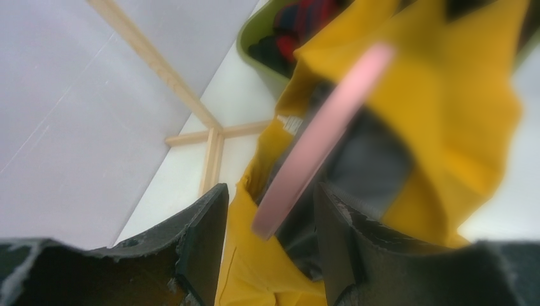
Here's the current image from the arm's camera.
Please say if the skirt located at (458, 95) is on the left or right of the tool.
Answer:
right
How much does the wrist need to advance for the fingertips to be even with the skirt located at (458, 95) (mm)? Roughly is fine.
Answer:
108 mm
